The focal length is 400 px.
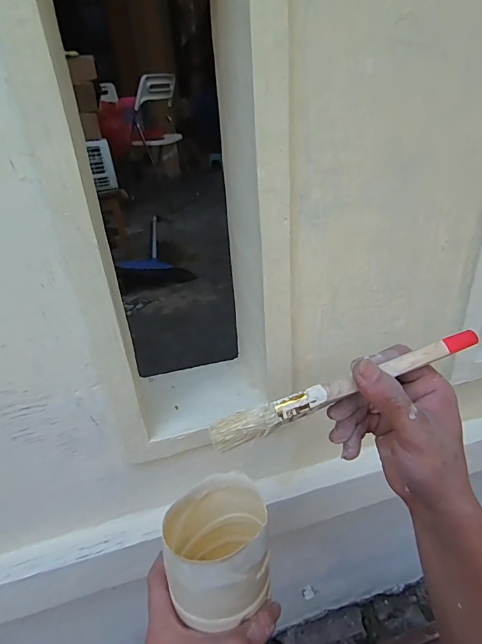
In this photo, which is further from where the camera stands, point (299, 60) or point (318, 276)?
point (318, 276)

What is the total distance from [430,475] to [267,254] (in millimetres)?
239

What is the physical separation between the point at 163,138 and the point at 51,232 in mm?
2600

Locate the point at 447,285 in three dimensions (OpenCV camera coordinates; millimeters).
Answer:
(253, -45, 487)

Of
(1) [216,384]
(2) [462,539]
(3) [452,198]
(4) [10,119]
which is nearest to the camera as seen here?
(2) [462,539]

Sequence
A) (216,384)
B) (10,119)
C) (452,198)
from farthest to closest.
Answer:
(216,384), (452,198), (10,119)

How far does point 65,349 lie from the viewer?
395 millimetres

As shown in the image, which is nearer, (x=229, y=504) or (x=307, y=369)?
(x=229, y=504)

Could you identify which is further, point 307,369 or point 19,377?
point 307,369

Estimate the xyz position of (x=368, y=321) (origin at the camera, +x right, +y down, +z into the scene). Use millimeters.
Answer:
(156, 0, 483)

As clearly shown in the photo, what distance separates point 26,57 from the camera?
28.9 cm

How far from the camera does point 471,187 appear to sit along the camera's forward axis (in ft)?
1.411

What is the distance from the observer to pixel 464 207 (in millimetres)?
441

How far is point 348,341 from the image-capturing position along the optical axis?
1.586ft

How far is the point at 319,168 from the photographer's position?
1.263 feet

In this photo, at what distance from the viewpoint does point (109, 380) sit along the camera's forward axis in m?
0.418

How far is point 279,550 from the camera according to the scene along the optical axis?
2.322 ft

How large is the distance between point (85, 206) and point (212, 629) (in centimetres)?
35.2

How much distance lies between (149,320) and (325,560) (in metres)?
0.964

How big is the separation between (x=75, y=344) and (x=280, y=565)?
581mm

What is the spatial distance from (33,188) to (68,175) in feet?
0.105

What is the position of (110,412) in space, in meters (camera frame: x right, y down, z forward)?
(-0.141, 0.098, 0.435)

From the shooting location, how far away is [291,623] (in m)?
0.747
